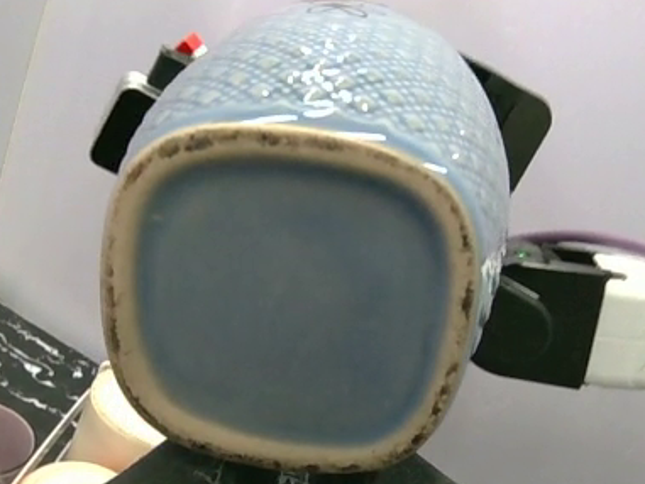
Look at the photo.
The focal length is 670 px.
| pixel (529,83) distance from viewpoint | 614 mm |
| pixel (231,418) distance from viewpoint | 86 mm |
| pixel (115,325) distance from viewpoint | 85 mm |
| pixel (408,344) distance from viewpoint | 82 mm |
| pixel (603,373) distance from viewpoint | 306 mm |
